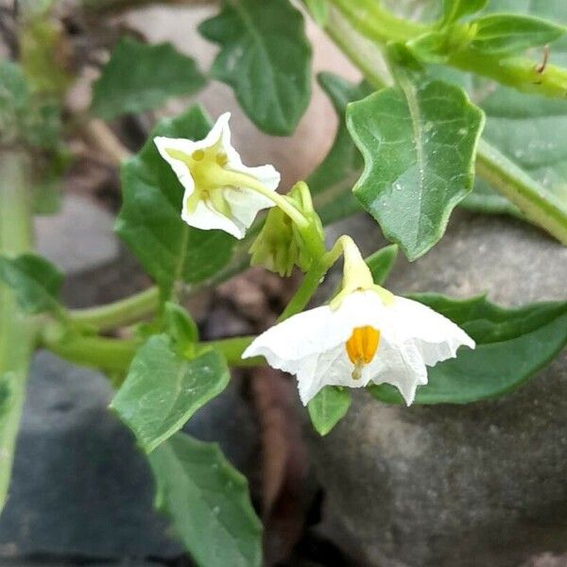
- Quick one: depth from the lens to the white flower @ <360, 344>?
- Its depth is about 9.8 centimeters.
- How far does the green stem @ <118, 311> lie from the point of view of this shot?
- 14.1 centimeters or so.
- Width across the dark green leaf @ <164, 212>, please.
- 1.1 centimeters or so.
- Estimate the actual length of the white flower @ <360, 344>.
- close to 1.7 centimeters
